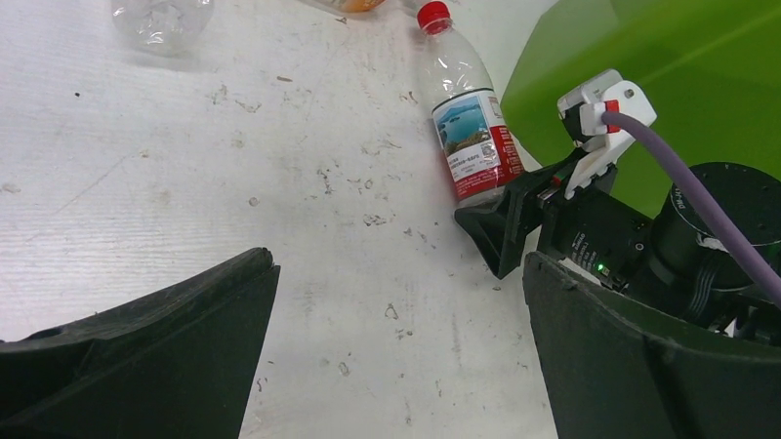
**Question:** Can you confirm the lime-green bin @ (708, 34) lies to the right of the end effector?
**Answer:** yep

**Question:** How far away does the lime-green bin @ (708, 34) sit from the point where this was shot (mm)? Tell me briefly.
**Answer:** Maybe 309 mm.

